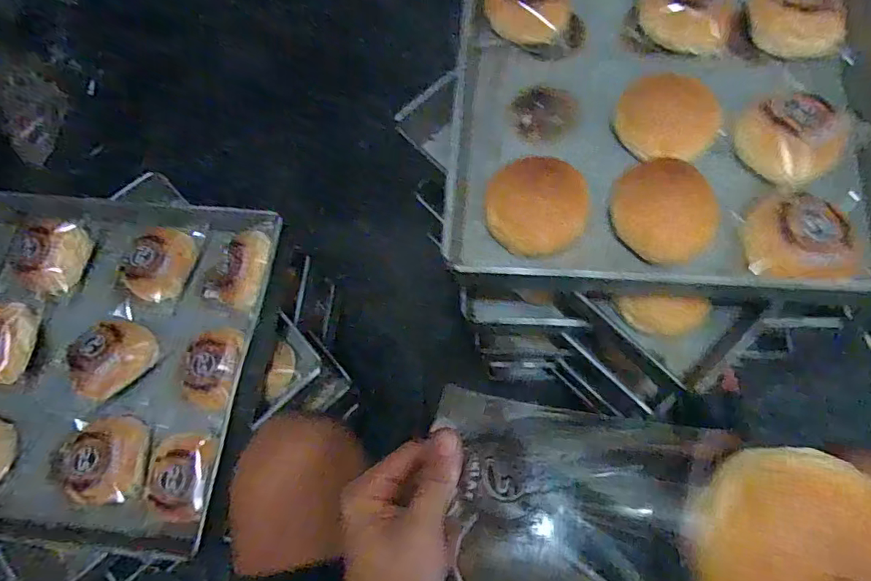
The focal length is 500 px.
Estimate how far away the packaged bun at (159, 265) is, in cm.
65.7
